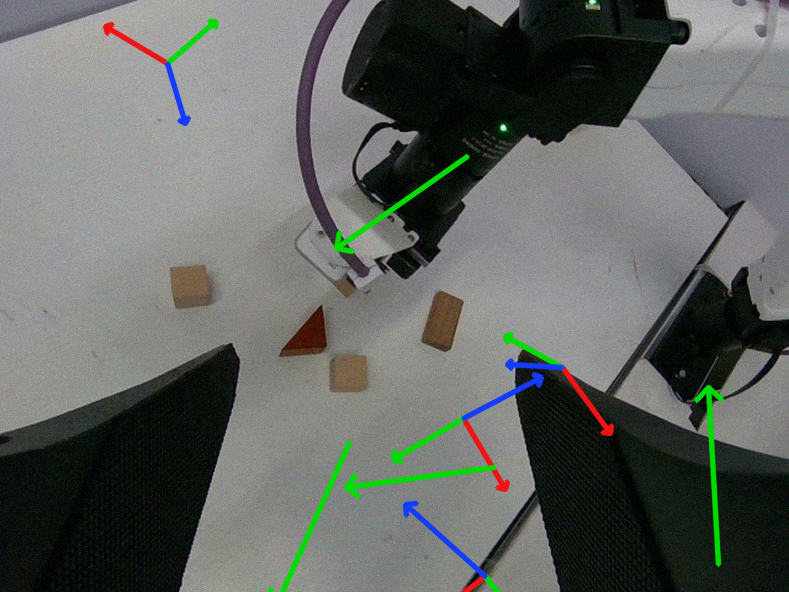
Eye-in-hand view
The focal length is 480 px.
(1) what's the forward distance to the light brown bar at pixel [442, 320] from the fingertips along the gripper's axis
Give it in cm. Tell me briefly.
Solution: Roughly 23.0 cm.
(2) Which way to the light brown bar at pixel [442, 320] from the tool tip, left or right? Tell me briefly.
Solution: Looks like right.
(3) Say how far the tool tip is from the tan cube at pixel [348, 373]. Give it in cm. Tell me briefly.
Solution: Around 30.5 cm, I'd say.
